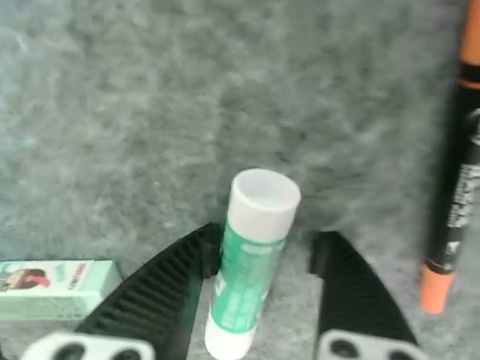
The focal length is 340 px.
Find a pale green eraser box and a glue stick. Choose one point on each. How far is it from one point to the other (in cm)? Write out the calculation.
Pale green eraser box: at (56, 288), depth ≈ 11.6 cm
Glue stick: at (247, 277), depth ≈ 10.6 cm
Gap across the image ≈ 6.6 cm
Depth gap = 11.6 - 10.6 = 1.0 cm
Total distance = √(gap across the image² + depth gap²) = √(6.6² + 1.0²) = 6.7 cm
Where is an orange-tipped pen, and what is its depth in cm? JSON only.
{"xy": [457, 180], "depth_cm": 9.7}
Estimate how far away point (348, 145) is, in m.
0.10
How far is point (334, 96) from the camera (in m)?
0.09
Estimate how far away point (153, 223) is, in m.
0.12
